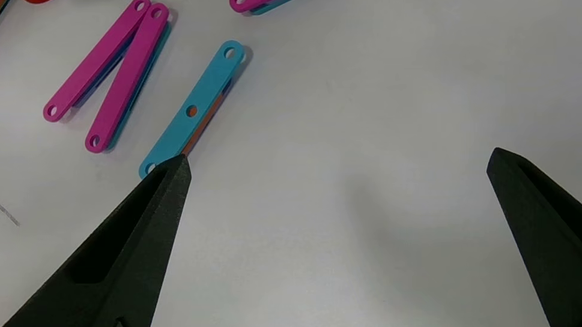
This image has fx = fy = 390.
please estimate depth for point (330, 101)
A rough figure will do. ~26 cm.
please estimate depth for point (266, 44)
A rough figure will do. ~29 cm.
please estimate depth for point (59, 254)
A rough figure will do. ~30 cm.
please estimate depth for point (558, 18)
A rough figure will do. ~23 cm.
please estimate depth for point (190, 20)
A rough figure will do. ~32 cm.
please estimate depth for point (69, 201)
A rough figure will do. ~31 cm.
